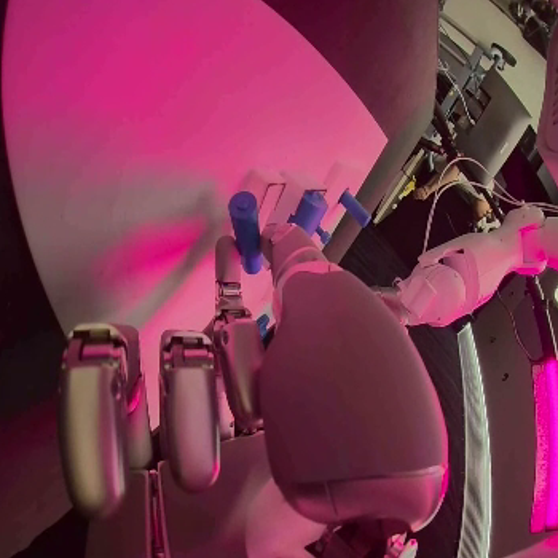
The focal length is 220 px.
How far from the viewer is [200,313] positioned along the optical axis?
0.174 meters

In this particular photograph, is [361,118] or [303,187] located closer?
[303,187]

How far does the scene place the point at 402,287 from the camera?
0.351 m

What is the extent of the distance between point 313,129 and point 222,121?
3.04 inches

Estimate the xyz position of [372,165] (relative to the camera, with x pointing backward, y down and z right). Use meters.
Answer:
(-0.298, -0.142, 0.142)

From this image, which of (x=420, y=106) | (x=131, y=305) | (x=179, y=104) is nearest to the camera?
(x=179, y=104)

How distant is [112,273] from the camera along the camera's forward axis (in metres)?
0.080

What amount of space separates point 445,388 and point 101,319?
2.518 metres

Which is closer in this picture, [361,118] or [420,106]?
[361,118]

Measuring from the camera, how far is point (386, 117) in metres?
0.230

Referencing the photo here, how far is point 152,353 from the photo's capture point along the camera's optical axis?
14.7cm

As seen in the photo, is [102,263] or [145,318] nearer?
[102,263]

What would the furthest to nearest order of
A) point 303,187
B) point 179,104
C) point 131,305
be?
point 303,187, point 131,305, point 179,104

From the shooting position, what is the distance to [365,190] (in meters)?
0.392

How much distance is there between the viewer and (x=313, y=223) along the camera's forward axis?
15.7 cm

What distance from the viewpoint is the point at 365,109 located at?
17.5 cm

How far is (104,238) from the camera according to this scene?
0.068 metres

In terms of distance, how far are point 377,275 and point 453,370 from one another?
4.663 feet

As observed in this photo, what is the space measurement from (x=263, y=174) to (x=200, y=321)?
0.393 feet

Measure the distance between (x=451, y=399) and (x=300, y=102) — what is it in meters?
2.566

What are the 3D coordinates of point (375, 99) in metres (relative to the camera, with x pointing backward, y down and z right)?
(-0.178, -0.145, 0.096)

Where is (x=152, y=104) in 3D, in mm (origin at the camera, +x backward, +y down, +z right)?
(-56, -48, -41)

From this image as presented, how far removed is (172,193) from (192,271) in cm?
5.4
